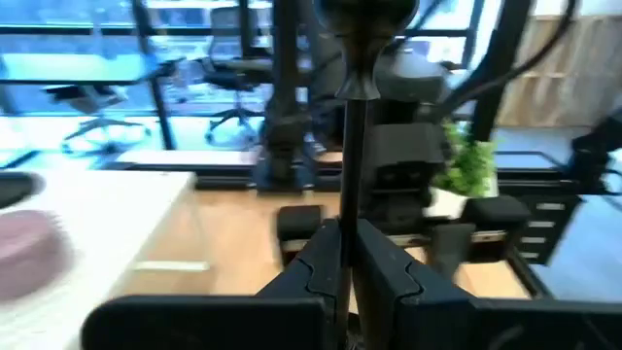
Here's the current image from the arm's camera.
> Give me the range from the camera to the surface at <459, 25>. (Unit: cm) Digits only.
303.3
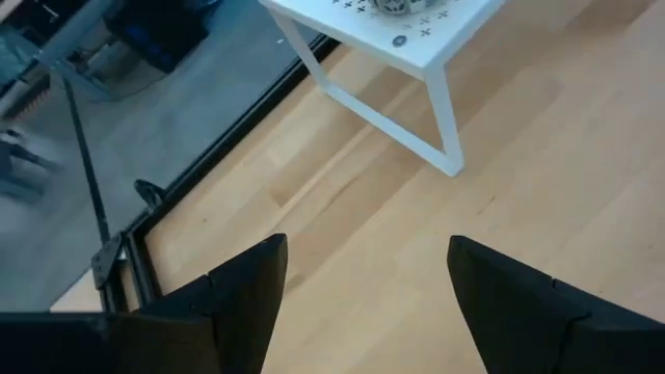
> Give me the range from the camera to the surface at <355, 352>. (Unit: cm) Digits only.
29.7
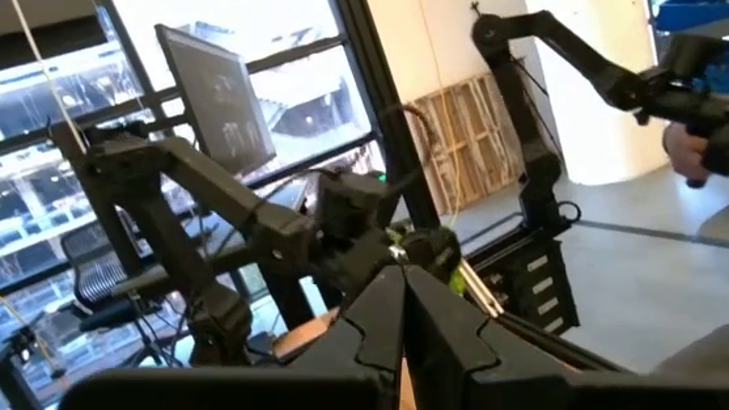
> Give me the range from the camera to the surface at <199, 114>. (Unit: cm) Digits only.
92.7
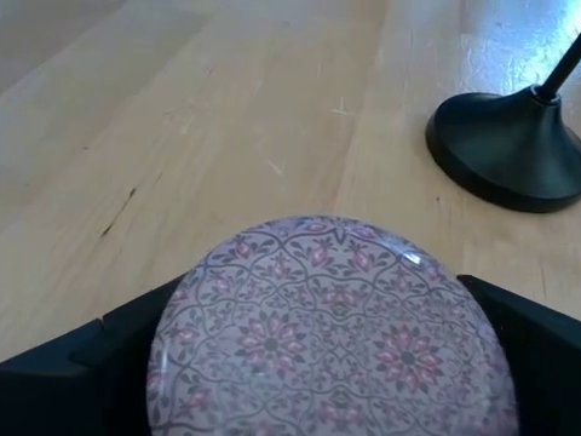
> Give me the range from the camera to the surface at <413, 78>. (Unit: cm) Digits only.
17.5
